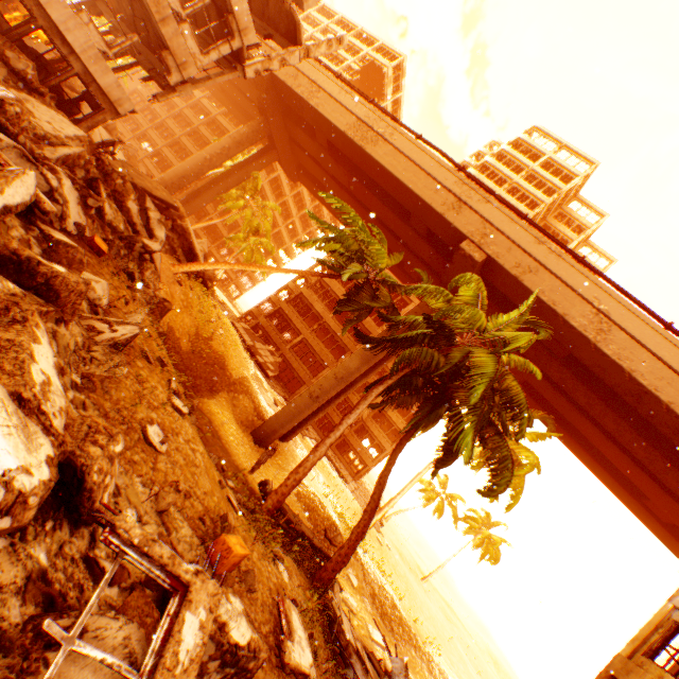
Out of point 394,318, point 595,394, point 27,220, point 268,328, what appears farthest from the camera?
point 268,328

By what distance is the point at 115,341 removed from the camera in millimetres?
5852

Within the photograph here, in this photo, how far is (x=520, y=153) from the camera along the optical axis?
46781 millimetres

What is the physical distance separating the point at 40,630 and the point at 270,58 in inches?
807

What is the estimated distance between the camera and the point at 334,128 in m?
25.4

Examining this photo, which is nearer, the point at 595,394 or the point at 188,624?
the point at 188,624

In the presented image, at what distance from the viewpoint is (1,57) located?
1032 cm

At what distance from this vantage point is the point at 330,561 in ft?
34.2

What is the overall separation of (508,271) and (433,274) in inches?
309

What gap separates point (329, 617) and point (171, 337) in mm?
12310

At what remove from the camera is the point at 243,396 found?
22.8m

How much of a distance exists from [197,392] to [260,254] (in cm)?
1932

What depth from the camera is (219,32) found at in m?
15.6

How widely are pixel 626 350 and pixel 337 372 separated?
50.7 ft

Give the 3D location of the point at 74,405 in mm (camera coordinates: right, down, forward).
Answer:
(-3512, 880, 4504)

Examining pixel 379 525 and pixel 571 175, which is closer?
pixel 379 525

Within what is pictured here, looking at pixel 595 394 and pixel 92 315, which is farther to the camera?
pixel 595 394

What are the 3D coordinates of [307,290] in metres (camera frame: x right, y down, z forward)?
(-3.82, -5.83, 40.12)

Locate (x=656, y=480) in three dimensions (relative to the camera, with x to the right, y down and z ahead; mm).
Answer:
(18991, 8430, 20359)

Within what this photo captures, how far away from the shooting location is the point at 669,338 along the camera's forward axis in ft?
55.3

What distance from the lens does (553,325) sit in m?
19.1

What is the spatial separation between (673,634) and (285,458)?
61.1 ft

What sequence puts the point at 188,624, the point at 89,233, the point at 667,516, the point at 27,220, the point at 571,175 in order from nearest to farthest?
the point at 188,624 < the point at 27,220 < the point at 89,233 < the point at 667,516 < the point at 571,175
